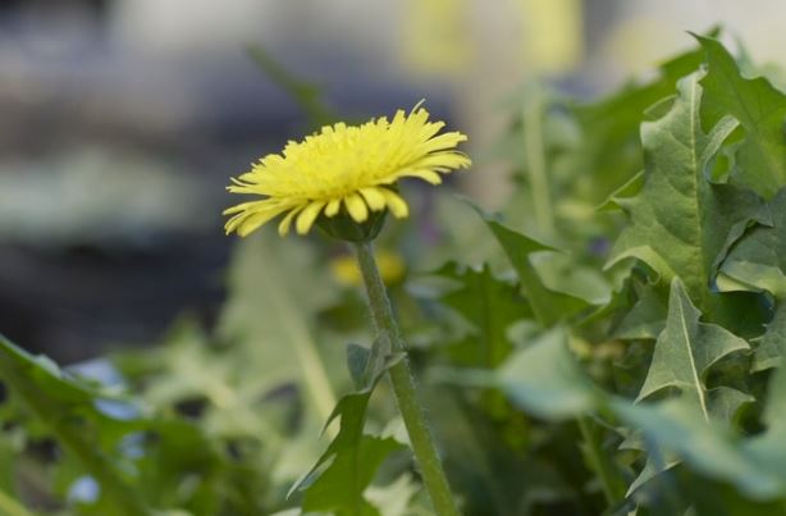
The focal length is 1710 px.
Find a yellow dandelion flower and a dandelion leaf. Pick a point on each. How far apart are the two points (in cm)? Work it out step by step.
Yellow dandelion flower: pixel (344, 172), depth: about 27.3 cm
Dandelion leaf: pixel (689, 199), depth: about 30.7 cm
Gap across the image: about 6.1 cm
Depth gap = 30.7 - 27.3 = 3.4 cm
Straight-line distance = sqrt(gap across the image^2 + depth gap^2) = sqrt(6.1^2 + 3.4^2) = 7.0 cm
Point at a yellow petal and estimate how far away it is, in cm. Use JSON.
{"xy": [255, 220], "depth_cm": 27.6}
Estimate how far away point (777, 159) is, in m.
0.308
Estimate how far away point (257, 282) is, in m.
0.449
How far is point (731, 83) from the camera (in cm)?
30.2
